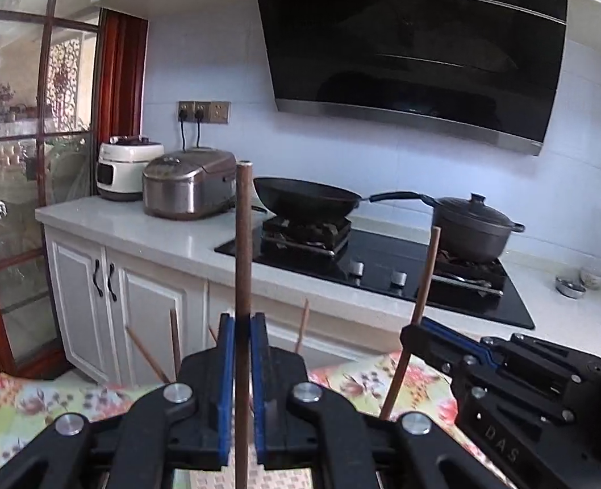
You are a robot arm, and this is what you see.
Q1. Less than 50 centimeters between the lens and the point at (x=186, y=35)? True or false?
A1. false

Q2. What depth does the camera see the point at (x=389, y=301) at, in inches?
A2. 28.4 inches

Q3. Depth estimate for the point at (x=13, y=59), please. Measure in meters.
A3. 0.859 meters

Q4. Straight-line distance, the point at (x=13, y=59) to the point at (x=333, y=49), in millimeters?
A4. 1190 millimeters

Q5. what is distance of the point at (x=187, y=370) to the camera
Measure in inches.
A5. 3.6 inches

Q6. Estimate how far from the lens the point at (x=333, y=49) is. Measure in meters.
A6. 0.929 meters

